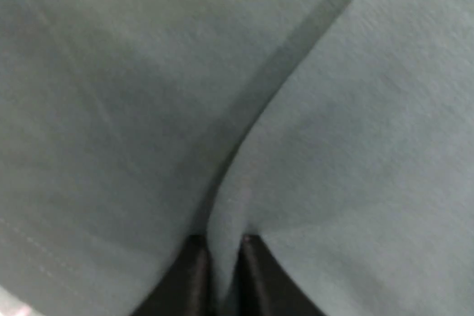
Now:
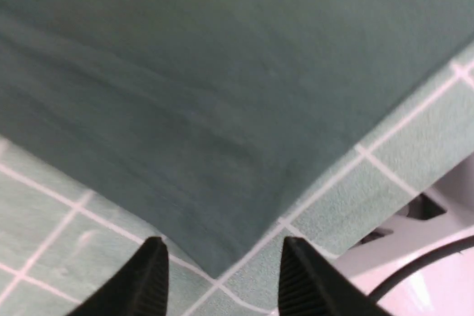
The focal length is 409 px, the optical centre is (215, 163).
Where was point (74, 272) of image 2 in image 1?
out of view
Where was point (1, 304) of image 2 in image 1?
out of view
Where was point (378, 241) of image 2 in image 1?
out of view
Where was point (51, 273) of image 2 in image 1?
out of view
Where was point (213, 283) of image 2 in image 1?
out of view
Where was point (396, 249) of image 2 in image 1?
out of view
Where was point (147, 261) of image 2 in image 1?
on the gripper
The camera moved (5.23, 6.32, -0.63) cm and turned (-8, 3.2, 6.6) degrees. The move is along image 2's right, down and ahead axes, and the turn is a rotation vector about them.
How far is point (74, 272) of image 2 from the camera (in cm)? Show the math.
In image 1: out of view, so can't triangulate
Estimated depth ~ 19.1 cm
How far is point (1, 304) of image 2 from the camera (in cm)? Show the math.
In image 1: out of view, so can't triangulate
Estimated depth ~ 19.7 cm
